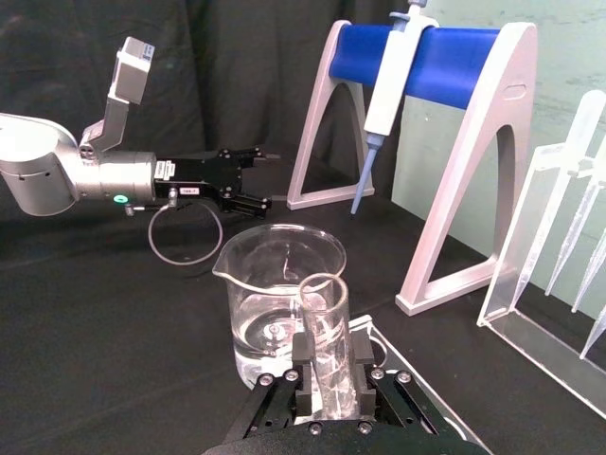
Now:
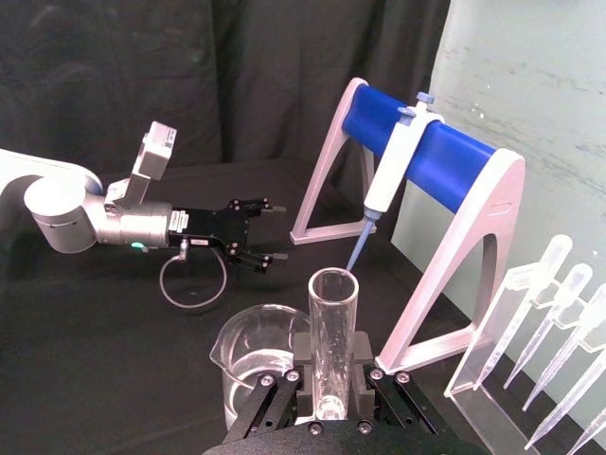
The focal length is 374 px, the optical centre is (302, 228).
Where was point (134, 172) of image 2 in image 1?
[111, 95]
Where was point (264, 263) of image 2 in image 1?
[263, 205]
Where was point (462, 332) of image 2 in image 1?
[483, 264]
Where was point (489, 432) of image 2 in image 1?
[534, 352]
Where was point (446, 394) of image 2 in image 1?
[480, 323]
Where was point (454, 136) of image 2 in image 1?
[453, 33]
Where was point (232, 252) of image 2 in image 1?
[226, 196]
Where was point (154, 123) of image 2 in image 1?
[129, 39]
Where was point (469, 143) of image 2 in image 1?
[470, 33]
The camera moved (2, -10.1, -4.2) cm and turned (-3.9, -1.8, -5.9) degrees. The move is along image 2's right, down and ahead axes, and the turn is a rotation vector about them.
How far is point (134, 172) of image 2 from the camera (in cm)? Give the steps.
Same point in image 1: (111, 95)
Lens distortion: small
With the camera's turn undone = (111, 95) rotated by (3.9, 1.8, 5.9) degrees = (136, 49)
Disparity in y = 49 - 172 = -123 px
Pixels from centre = 49 - 228 = -179 px
Depth = (focal length * move down - pixels from centre * move ahead) / disparity = (374 * (-10.1) - (-179) * (-4.2)) / (-123) = (-3777.4 - 751.8) / (-123) = -4529.2 / (-123) = 36.8 cm
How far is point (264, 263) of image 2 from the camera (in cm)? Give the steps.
Same point in image 1: (263, 205)
Lens distortion: small
With the camera's turn undone = (263, 205) rotated by (3.9, 1.8, 5.9) degrees = (278, 176)
Disparity in y = 176 - 263 = -87 px
Pixels from centre = 176 - 228 = -52 px
Depth = (focal length * move down - pixels from centre * move ahead) / disparity = (374 * (-10.1) - (-52) * (-4.2)) / (-87) = (-3777.4 - 218.4) / (-87) = -3995.8 / (-87) = 45.9 cm
